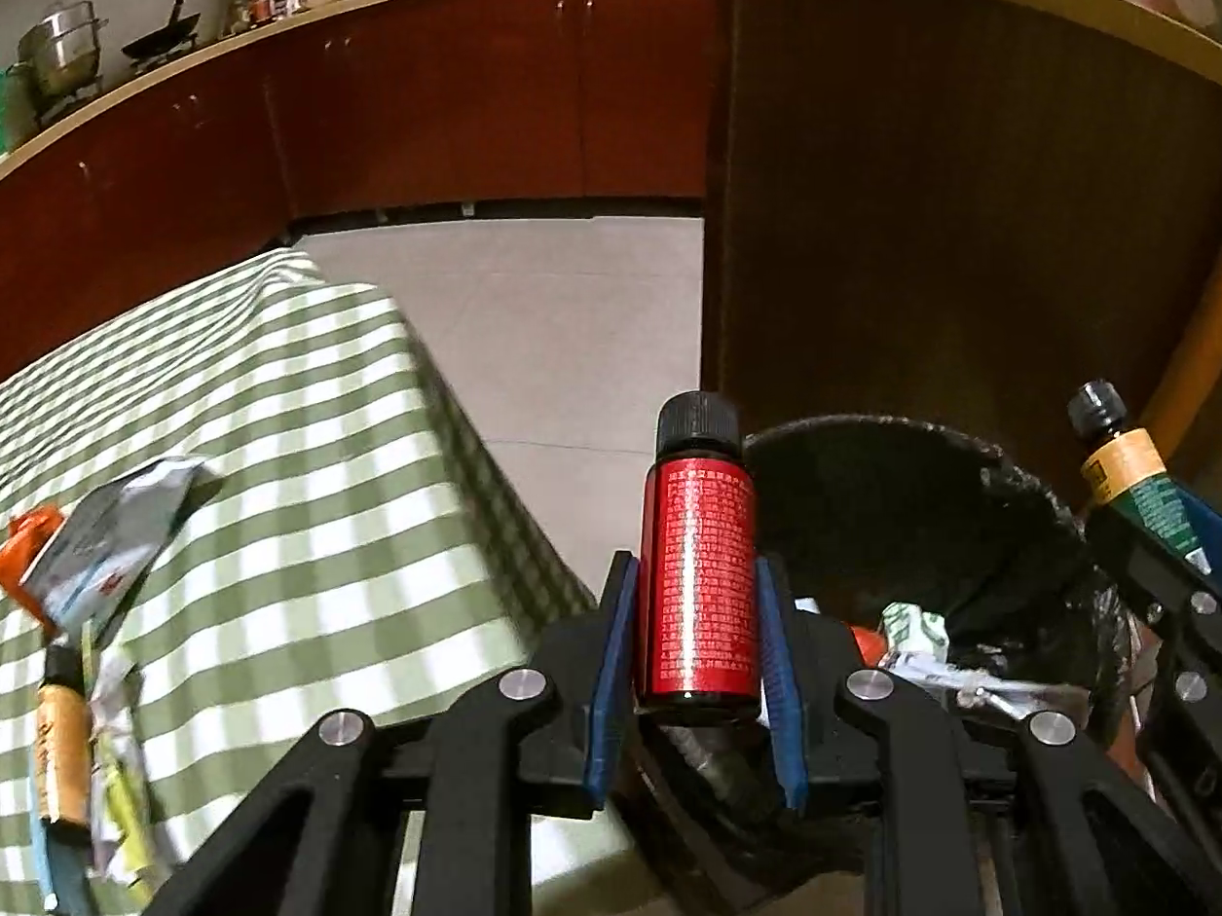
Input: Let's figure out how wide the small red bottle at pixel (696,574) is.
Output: 2.2 cm
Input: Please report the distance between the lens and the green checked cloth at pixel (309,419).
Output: 20.6 cm
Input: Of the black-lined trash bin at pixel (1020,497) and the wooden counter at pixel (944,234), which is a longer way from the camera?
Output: the wooden counter
